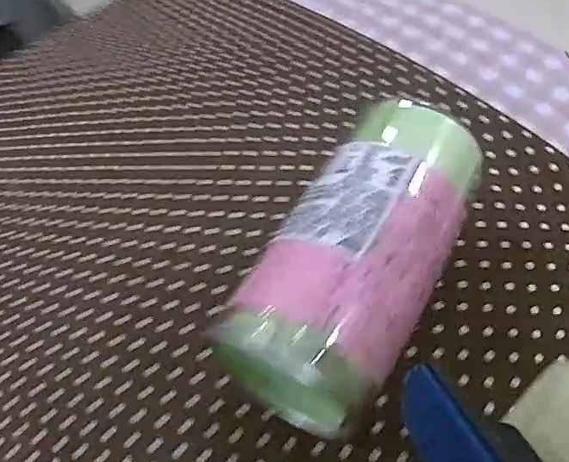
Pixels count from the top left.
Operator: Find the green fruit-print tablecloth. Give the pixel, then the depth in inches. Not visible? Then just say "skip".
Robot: skip
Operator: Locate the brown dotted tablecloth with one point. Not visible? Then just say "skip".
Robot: (x=49, y=246)
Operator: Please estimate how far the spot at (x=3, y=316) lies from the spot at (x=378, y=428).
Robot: 8.3 inches
